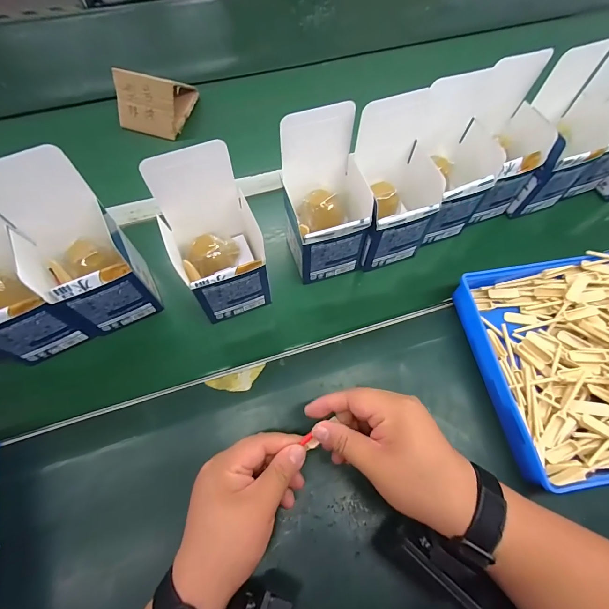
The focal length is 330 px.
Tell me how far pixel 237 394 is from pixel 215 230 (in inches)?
7.43

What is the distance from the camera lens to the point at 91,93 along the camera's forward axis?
69.9cm

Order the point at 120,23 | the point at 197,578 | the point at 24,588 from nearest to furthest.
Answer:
the point at 197,578 < the point at 24,588 < the point at 120,23

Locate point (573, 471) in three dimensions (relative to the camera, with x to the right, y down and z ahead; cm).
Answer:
(25.4, 15.8, 31.1)

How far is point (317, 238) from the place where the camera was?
358mm

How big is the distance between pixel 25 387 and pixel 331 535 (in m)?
0.392

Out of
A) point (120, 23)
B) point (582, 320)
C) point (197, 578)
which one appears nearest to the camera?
point (197, 578)

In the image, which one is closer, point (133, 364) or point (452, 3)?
point (133, 364)

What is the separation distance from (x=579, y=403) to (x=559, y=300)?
0.122 m

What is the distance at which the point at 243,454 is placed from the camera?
0.279m

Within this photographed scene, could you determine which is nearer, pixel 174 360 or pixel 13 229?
pixel 13 229

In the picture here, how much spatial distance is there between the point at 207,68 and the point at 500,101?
2.248ft

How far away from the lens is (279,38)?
30.50 inches

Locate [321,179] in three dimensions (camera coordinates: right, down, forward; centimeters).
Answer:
(2.0, -15.1, 39.7)

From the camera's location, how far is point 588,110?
422 mm

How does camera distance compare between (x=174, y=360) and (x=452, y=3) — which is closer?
(x=174, y=360)

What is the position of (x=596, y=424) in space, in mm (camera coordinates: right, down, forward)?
(293, 121, 331)

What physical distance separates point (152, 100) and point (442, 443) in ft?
2.026

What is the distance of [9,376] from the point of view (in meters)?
0.395

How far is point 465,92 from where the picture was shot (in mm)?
380

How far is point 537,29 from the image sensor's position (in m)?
0.717

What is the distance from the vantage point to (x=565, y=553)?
24.3 cm

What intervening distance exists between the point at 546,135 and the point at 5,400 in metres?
0.731
